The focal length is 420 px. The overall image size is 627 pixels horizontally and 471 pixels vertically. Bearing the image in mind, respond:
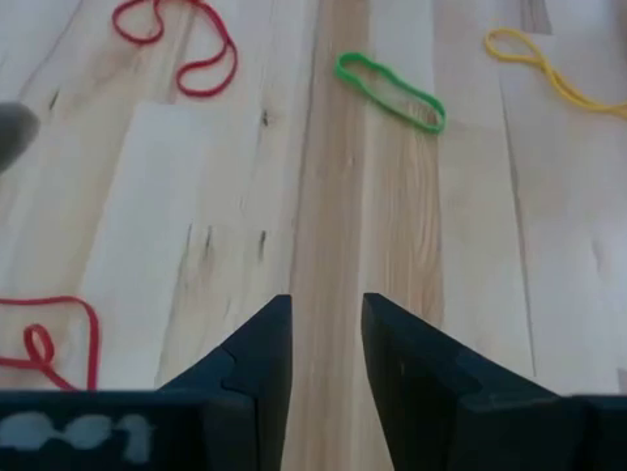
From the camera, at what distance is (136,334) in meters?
0.185

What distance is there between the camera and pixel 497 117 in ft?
0.879

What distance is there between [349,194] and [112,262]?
0.409ft

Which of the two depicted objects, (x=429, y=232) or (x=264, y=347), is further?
(x=429, y=232)

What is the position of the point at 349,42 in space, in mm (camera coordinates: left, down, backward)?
(-23, -125, -276)

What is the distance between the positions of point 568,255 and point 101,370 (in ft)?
0.795

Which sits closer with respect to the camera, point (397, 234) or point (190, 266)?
point (190, 266)

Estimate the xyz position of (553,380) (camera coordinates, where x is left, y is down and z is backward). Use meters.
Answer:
(-0.115, 0.069, -0.206)

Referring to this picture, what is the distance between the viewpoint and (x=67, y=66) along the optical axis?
0.237m

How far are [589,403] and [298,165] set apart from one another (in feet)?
0.671

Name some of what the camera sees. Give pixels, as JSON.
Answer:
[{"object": "red band", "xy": [3, 336]}, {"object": "green band", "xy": [391, 90]}]

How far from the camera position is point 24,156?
0.694 ft

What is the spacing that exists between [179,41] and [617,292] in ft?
0.942

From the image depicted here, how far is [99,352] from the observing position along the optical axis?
0.180m

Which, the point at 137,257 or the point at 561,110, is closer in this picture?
the point at 137,257

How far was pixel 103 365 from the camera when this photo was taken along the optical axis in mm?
178

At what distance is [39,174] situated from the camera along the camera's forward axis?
0.209 m

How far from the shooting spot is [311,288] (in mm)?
207
